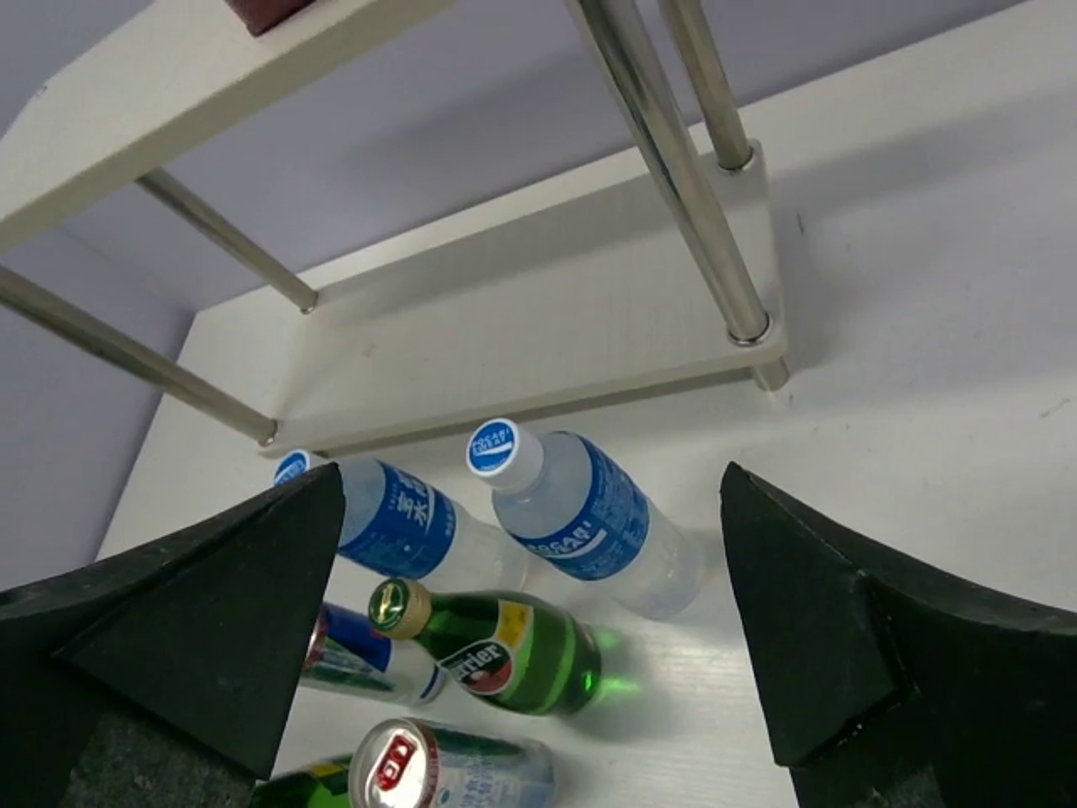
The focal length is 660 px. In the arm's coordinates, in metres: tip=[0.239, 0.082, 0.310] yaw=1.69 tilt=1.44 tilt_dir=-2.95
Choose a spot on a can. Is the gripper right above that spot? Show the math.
Can: pixel (413, 765)
Going straight down, the gripper lands at: (808, 675)
Offset right in the picture ≈ -0.173 m
Offset up in the picture ≈ -0.048 m
Picture right, in the arm's axes = (cos(yaw), sin(yaw)) = (cos(1.69), sin(1.69)) = (-0.119, 0.993)
Picture up, in the arm's axes = (-sin(yaw), cos(yaw)) = (-0.993, -0.119)
Move = offset right × picture right + offset up × picture up = -0.173 × (-0.119, 0.993) + (-0.048) × (-0.993, -0.119) = (0.068, -0.166) m
New position = tip + move = (0.239, 0.082) + (0.068, -0.166) = (0.307, -0.084) m
Length of the move = √(0.068² + (-0.166)²) = 0.179 m
Lined up (within 0.02 m)? 0.179 ≥ 0.02, so no
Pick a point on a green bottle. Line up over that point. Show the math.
Green bottle: pixel (517, 652)
Going straight down, the gripper lands at: (808, 675)
Offset right in the picture ≈ -0.132 m
Offset up in the picture ≈ 0.008 m
Picture right, in the arm's axes = (cos(yaw), sin(yaw)) = (cos(1.69), sin(1.69)) = (-0.119, 0.993)
Picture up, in the arm's axes = (-sin(yaw), cos(yaw)) = (-0.993, -0.119)
Move = offset right × picture right + offset up × picture up = -0.132 × (-0.119, 0.993) + 0.008 × (-0.993, -0.119) = (0.008, -0.132) m
New position = tip + move = (0.239, 0.082) + (0.008, -0.132) = (0.247, -0.050) m
Length of the move = √(0.008² + (-0.132)²) = 0.132 m
Lined up before the move (within 0.02 m)? 0.132 ≥ 0.02, so no
